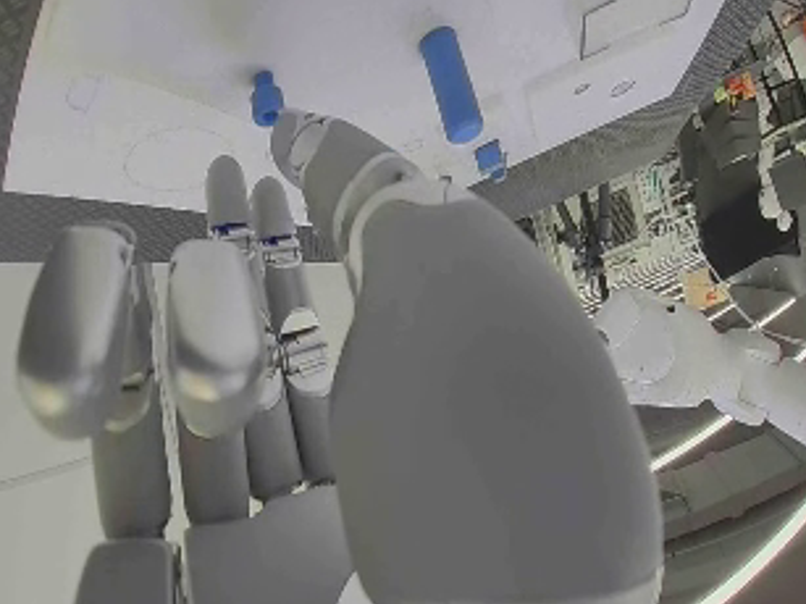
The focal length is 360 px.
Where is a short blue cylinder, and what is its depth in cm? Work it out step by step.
Location: (442, 51)
Opposite edges: (435, 29), (468, 140)
Size in the image = √((468 − 435)² + (140 − 29)²) = 116 px
Physical size ≈ 4.2 cm
Depth = focal length × physical size / size in the image = 360 × 4.2 / 116 = 13.0 cm
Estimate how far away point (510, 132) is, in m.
0.270
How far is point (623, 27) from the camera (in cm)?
13.8
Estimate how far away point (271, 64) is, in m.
0.137
